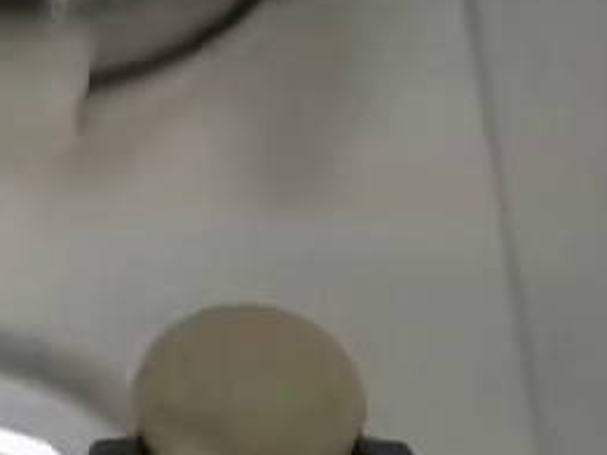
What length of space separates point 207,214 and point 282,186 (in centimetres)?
5.0

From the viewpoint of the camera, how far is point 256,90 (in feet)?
1.585

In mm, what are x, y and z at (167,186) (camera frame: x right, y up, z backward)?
(-82, 24, -453)

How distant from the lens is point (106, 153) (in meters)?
0.446

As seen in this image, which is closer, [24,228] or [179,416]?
[179,416]

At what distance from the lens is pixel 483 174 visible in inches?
20.19

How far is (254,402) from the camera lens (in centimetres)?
21.3

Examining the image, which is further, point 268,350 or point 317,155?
point 317,155

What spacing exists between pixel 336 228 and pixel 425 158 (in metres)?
0.077

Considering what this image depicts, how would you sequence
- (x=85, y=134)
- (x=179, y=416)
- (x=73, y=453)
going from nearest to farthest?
(x=179, y=416), (x=73, y=453), (x=85, y=134)

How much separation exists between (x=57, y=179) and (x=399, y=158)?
21.3 centimetres

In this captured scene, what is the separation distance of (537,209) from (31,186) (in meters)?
0.314

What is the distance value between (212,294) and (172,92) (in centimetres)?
12.6

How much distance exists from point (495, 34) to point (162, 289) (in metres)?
0.284

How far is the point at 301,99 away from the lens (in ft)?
1.608

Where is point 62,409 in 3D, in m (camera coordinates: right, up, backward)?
(-0.131, -0.098, -0.398)

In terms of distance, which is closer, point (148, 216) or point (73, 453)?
point (73, 453)

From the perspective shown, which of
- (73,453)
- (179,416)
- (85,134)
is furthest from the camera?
(85,134)

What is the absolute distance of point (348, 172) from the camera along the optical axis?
0.488 meters

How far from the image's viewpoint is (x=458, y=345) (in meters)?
0.484

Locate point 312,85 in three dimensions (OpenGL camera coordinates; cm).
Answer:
(0.4, 8.9, -49.4)

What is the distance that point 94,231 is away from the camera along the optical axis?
0.434m

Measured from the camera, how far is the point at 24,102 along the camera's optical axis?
1.160ft
